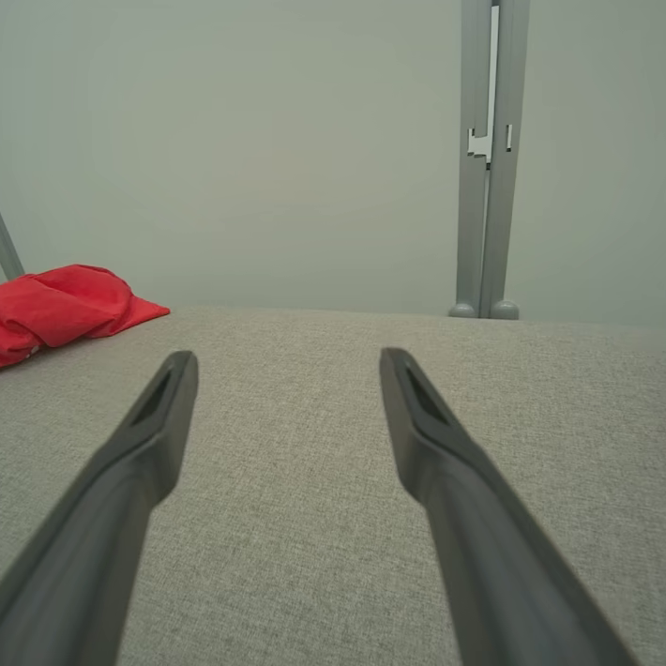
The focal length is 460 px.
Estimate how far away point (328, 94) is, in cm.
60.4
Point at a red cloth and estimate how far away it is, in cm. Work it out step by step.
Location: (69, 303)
Edge pixels: (7, 282), (29, 355)
Span in the image = √((29 − 7)² + (355 − 282)²) = 76 px
Physical span ≈ 7.3 cm
Depth = focal length × physical span / span in the image = 460 × 7.3 / 76 = 44.2 cm
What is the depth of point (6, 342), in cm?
42.4
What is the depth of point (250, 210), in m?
0.719
